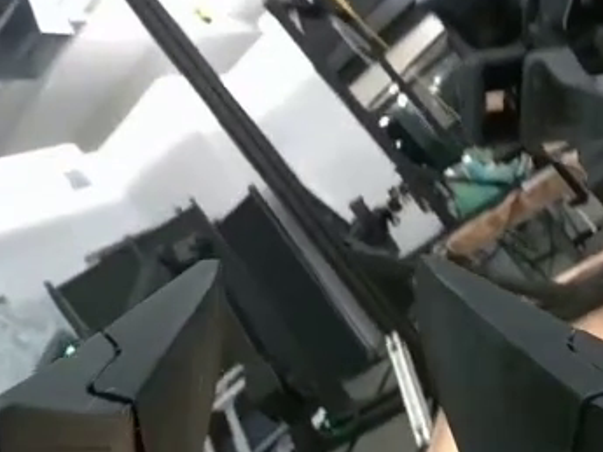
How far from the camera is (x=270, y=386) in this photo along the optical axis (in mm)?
931

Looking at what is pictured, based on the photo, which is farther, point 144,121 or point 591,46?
point 144,121

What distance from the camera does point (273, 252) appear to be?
3.940 meters

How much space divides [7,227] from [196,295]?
391.8 centimetres

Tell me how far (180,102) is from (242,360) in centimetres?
385.7

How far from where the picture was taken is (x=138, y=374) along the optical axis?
6.3 cm

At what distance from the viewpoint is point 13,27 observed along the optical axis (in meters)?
2.982

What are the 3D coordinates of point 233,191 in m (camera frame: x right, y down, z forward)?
(-0.529, -0.274, 4.351)

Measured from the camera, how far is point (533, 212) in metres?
1.782

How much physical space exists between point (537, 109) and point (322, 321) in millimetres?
3567

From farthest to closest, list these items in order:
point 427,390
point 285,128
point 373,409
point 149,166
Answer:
point 149,166
point 285,128
point 373,409
point 427,390

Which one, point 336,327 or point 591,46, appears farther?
point 336,327

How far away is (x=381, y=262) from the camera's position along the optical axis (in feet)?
2.705

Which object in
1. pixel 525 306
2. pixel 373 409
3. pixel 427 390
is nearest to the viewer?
pixel 525 306

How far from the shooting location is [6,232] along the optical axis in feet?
11.516

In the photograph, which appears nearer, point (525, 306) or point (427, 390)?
point (525, 306)

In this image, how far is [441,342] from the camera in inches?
3.78

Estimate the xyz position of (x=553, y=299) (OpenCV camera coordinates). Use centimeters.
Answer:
(32.1, 9.3, 74.4)

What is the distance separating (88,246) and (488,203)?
2.835 meters

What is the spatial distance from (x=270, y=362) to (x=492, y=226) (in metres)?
1.059

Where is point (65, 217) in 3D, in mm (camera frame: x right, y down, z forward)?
(-1626, -62, 3831)

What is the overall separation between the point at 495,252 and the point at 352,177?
195.3 centimetres

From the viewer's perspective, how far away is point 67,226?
3795 millimetres
